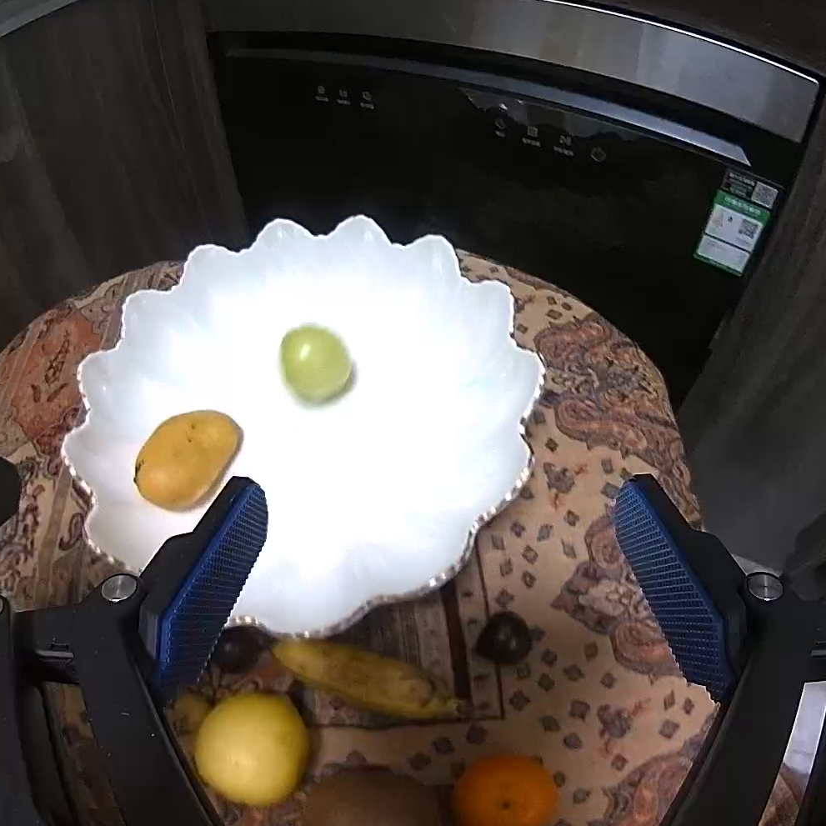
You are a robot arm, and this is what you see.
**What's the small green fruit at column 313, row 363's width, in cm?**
4.4

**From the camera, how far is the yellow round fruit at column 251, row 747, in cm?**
16.0

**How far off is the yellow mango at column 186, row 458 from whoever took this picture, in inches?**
10.6

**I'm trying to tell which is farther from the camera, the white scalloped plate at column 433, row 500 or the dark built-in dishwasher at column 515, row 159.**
dark built-in dishwasher

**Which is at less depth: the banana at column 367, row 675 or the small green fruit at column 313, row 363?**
banana

